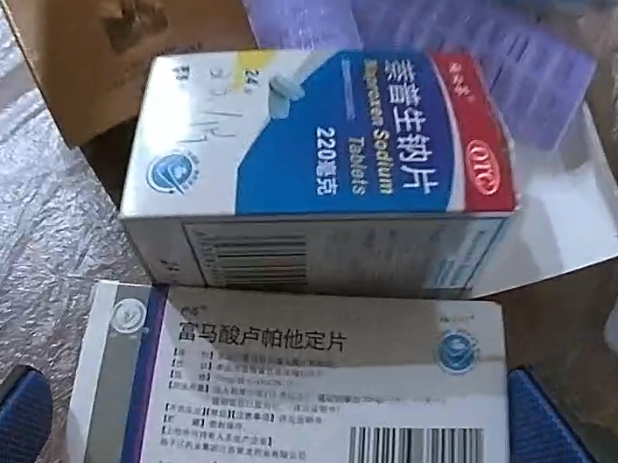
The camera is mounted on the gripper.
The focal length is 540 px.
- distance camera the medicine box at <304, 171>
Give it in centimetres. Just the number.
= 9.6
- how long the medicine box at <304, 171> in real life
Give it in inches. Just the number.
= 2.9
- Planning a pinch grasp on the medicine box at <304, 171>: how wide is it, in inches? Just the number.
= 2.0
